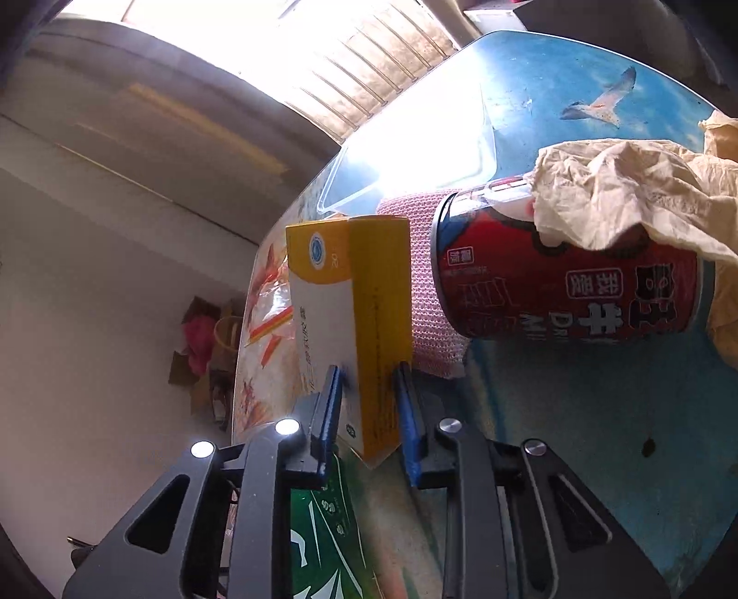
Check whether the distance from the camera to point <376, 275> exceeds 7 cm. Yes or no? yes
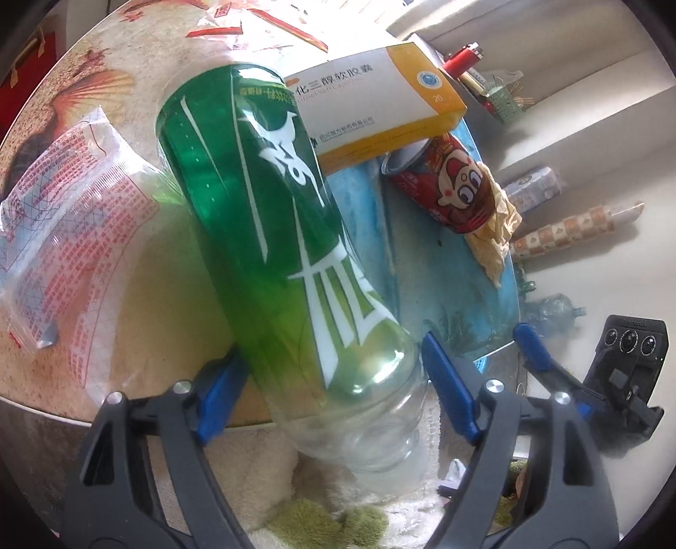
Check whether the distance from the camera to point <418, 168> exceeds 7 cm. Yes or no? yes
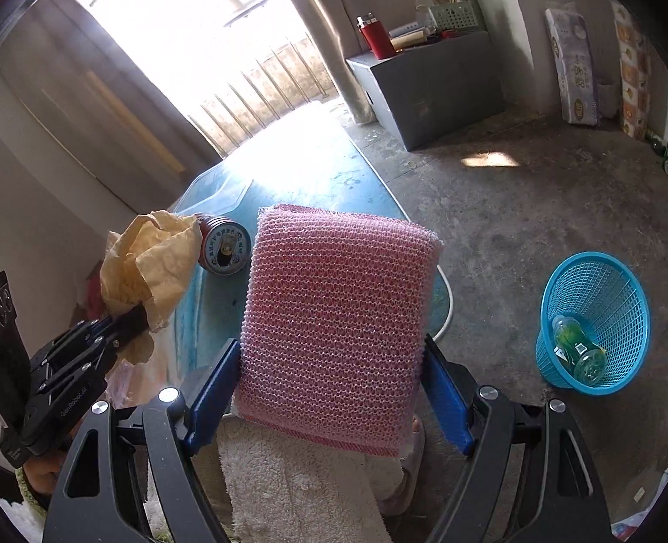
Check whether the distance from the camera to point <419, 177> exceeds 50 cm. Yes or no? yes
